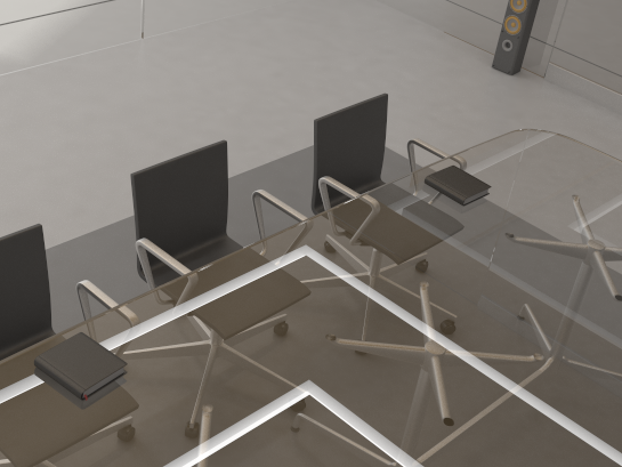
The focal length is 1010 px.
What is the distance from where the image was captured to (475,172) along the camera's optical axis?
381 cm

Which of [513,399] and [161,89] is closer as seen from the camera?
[513,399]

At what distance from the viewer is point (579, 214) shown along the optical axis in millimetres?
3661

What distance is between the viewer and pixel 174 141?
5.19m

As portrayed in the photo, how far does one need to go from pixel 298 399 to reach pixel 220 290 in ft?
1.63

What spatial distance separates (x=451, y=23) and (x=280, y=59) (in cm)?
134

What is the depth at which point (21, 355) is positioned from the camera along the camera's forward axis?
8.70ft

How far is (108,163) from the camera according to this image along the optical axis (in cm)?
492

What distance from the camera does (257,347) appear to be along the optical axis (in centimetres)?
281

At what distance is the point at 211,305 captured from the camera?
2.94 meters

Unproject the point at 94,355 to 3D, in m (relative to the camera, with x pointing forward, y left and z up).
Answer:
(2.64, 0.57, -0.32)

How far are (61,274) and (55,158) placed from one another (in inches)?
37.6

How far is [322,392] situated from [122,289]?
164 cm

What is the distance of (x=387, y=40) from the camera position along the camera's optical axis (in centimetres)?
665

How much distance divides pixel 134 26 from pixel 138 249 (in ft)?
10.1

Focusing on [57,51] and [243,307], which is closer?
[243,307]

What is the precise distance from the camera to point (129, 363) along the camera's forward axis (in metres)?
2.68

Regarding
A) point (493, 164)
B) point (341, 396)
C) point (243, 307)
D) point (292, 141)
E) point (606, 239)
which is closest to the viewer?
point (341, 396)

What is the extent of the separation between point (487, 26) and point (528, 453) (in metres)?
4.50

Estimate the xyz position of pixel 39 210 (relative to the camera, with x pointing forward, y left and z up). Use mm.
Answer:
(4506, 1216, 102)

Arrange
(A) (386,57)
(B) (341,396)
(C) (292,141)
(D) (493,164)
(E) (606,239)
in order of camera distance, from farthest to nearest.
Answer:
(A) (386,57), (C) (292,141), (D) (493,164), (E) (606,239), (B) (341,396)

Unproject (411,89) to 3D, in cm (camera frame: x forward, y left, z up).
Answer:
(608, -60, 85)

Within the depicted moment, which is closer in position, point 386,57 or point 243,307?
point 243,307
